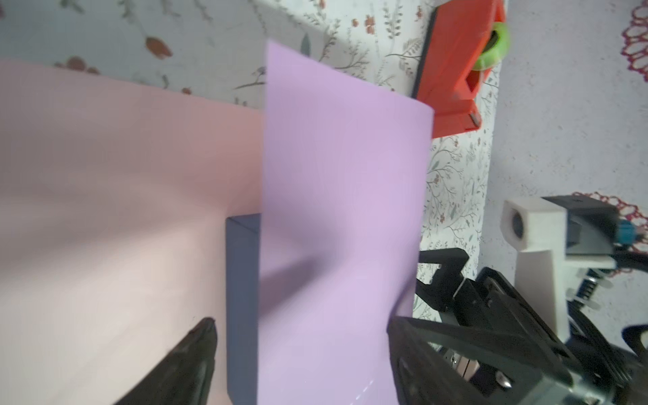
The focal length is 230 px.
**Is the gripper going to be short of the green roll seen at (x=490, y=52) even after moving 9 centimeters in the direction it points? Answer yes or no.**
yes

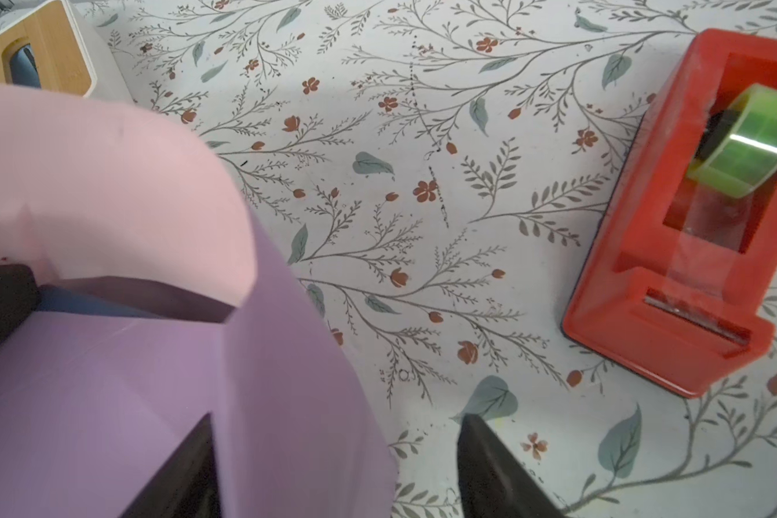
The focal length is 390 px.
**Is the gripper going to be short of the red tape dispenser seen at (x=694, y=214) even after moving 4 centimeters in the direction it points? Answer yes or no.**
yes

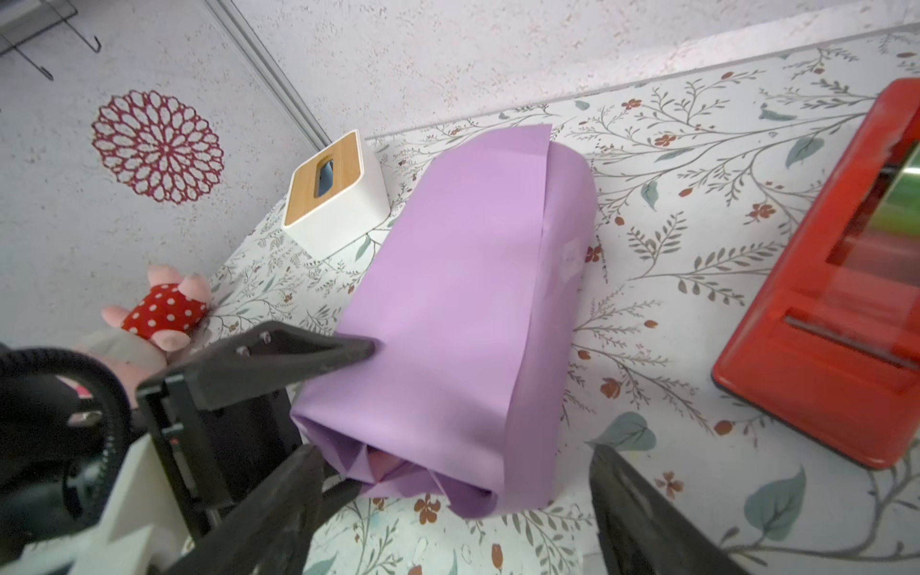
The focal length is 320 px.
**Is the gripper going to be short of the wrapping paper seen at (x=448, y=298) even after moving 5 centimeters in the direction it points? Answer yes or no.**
yes

